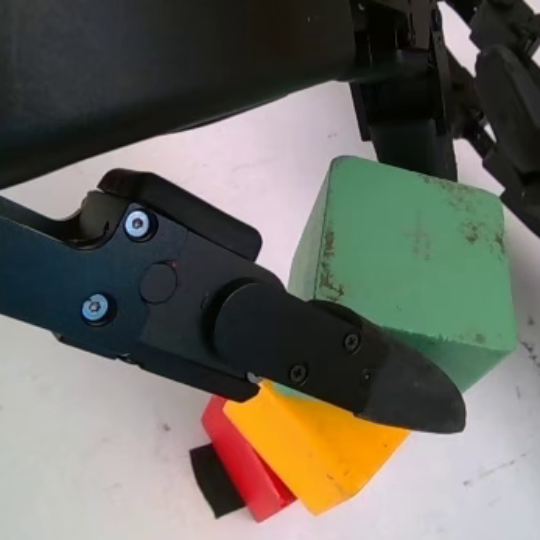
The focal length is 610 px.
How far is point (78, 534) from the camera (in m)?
0.230
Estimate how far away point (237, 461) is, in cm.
24.2
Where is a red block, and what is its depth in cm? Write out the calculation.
Position in the image: (262, 489)
Endpoints: (205, 411), (277, 511)
Span in pixels = sqrt((277 - 205)^2 + (511 - 411)^2) = 123 px
Actual span: about 5.0 cm
Depth = focal length * actual span / span in pixels = 610 * 5.0 / 123 = 24.8 cm
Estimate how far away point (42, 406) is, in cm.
24.7
